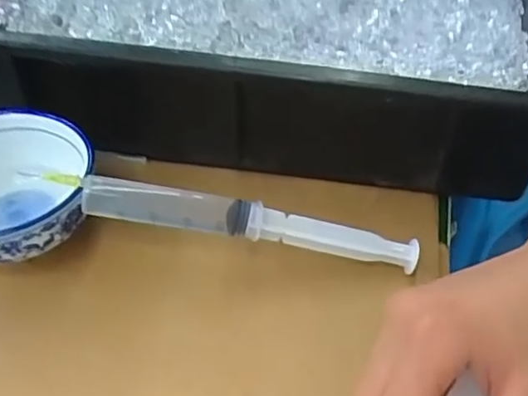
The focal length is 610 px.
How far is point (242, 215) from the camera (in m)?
0.335
